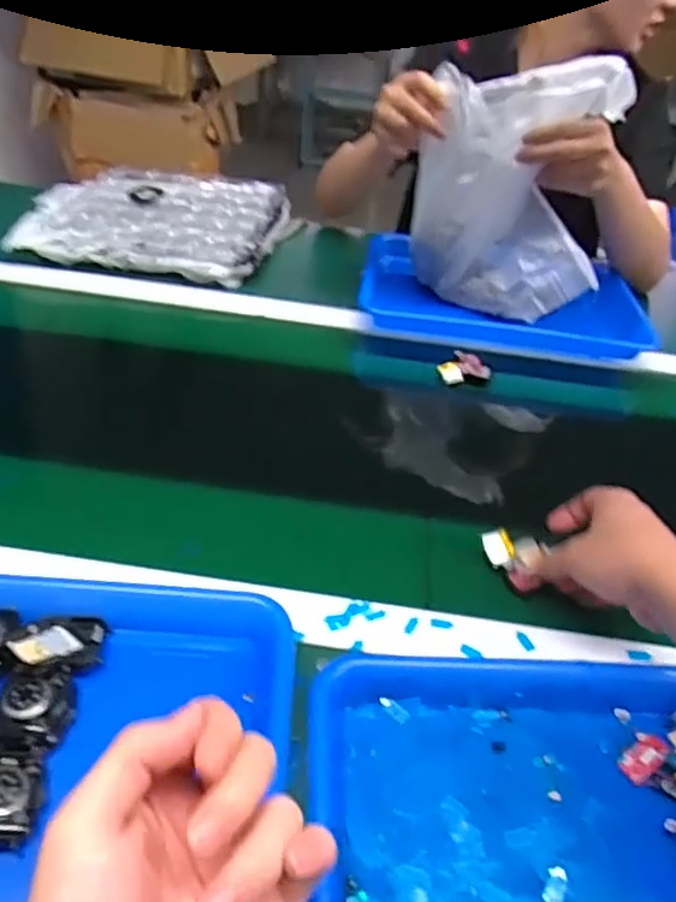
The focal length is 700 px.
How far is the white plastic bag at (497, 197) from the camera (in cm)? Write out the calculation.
Endpoints: (524, 71), (524, 323)
Real span ≈ 27.5 cm
Span in the image = 323 - 71 = 252 px
Distance = focal length · real span / span in the image = 700 · 27.5 / 252 = 76.4 cm
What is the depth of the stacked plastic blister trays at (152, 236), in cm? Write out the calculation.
Endpoints: (33, 200), (288, 238)
Real span ≈ 35.7 cm
Span in the image = √((288 - 33)² + (238 - 200)²) = 258 px
Distance = focal length · real span / span in the image = 700 · 35.7 / 258 = 96.9 cm
